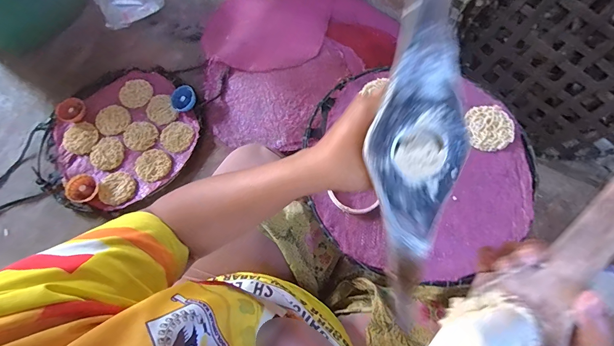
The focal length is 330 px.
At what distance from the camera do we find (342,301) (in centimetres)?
56.2

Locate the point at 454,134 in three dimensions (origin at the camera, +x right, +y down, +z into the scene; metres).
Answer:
(0.102, -0.026, 0.225)

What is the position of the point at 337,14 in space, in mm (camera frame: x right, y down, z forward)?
(82, -421, 868)

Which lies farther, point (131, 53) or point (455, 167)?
point (131, 53)

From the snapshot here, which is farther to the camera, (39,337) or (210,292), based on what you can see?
(210,292)

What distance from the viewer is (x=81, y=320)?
0.204 m

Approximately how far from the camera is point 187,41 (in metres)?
0.877

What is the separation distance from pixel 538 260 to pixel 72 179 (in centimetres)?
83.3

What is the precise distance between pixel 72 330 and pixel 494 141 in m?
0.562

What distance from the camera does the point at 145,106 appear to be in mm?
798

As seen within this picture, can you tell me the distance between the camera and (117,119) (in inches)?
30.77

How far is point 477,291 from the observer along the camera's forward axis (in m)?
0.254

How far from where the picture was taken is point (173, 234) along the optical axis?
0.331 meters

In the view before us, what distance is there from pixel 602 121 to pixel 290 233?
60.5 centimetres

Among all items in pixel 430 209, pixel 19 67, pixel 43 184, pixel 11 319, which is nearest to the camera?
pixel 11 319

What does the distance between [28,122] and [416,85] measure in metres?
0.936

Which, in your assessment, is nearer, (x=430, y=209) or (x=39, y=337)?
(x=39, y=337)

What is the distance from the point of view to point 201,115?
31.26 inches

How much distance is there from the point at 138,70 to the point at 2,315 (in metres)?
0.796

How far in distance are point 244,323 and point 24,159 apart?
2.550 ft

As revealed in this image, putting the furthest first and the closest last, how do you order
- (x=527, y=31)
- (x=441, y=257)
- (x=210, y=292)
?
(x=527, y=31) > (x=441, y=257) > (x=210, y=292)

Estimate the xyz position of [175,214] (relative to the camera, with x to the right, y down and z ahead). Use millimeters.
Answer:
(-138, 44, 342)

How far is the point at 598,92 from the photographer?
574 mm
